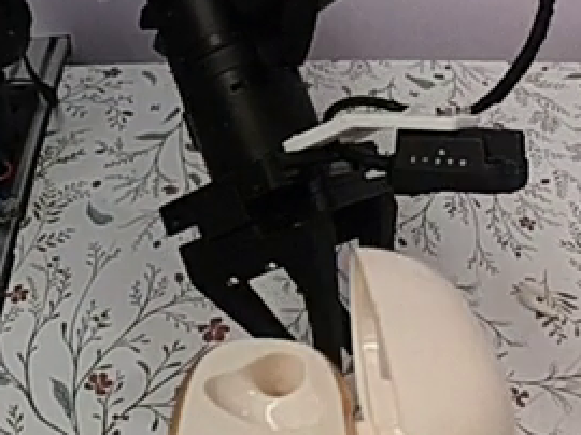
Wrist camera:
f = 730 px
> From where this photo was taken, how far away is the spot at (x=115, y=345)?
In camera coordinates, the spot at (x=115, y=345) has a depth of 42.1 centimetres.
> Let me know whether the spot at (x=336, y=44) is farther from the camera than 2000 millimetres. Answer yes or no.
No.
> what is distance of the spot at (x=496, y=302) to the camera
In camera coordinates, the spot at (x=496, y=302) has a depth of 46.7 centimetres.
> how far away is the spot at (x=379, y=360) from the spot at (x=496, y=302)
From the spot at (x=496, y=302) to the spot at (x=379, y=360) it is 40.9 centimetres.
